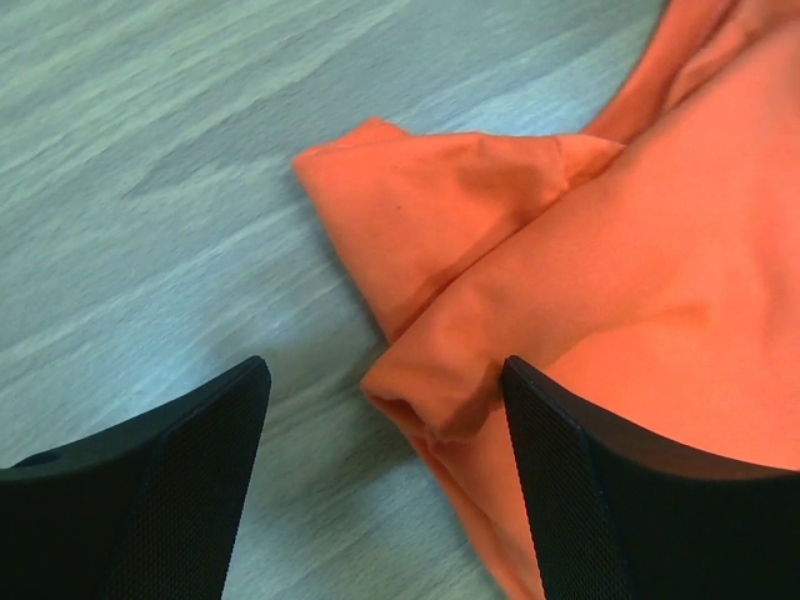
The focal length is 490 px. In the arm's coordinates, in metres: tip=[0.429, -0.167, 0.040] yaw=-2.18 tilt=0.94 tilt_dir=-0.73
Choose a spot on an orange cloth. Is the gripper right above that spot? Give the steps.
Orange cloth: pixel (620, 253)
Where the gripper would land: (384, 360)
Gap right in the picture ≈ 0.073 m
Gap up in the picture ≈ 0.032 m
Picture right, in the arm's axes = (cos(yaw), sin(yaw)) = (cos(-2.18), sin(-2.18)) = (-0.572, -0.820)
Picture up, in the arm's axes = (-sin(yaw), cos(yaw)) = (0.820, -0.572)
Move = gap right · picture right + gap up · picture up = 0.073 · (-0.572, -0.820) + 0.032 · (0.820, -0.572) = (-0.016, -0.078) m
New position = tip + move = (0.429, -0.167) + (-0.016, -0.078) = (0.413, -0.245) m
Distance to move = √((-0.016)² + (-0.078)²) = 0.080 m
Lined up (within 0.02 m)? 0.080 ≥ 0.02, so no
